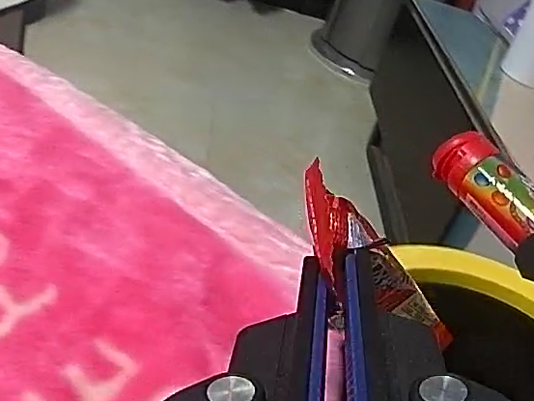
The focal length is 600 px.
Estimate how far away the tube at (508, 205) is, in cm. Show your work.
Physical size ≈ 2.6 cm
Edge pixels: (488, 226), (530, 183)
Size in pixels = √((530 − 488)² + (226 − 183)²) = 60 px
Distance from the camera = focal length × physical size / size in pixels = 600 × 2.6 / 60 = 26.0 cm
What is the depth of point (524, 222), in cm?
23.3
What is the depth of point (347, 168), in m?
1.490
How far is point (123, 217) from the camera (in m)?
0.293
